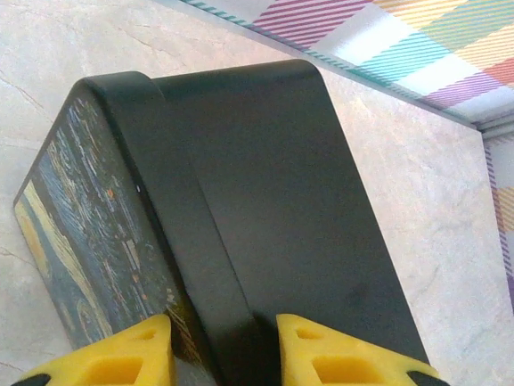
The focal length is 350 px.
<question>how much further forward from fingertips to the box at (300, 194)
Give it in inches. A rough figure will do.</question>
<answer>Approximately 1 in.</answer>
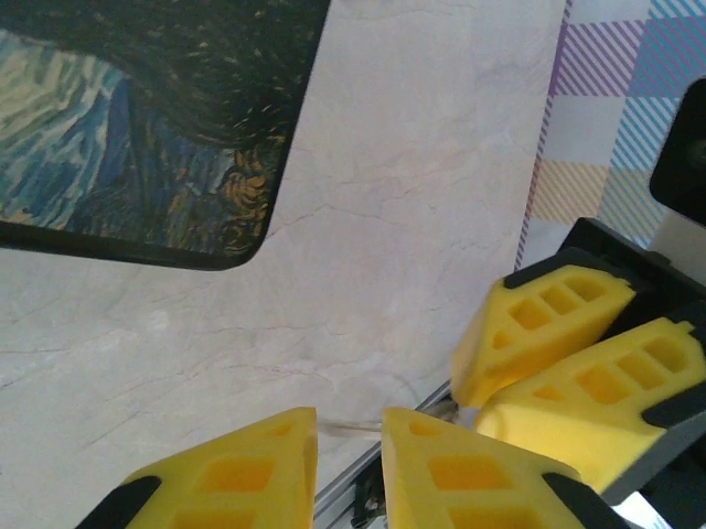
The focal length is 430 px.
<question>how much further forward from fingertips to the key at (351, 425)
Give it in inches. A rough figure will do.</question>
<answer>Approximately 8 in.</answer>
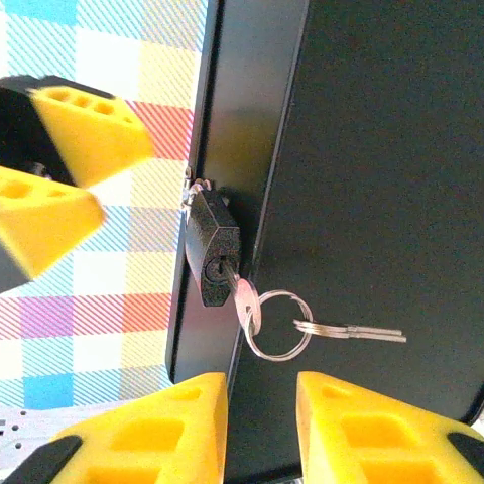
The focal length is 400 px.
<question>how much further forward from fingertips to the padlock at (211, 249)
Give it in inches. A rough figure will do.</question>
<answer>Approximately 2 in.</answer>
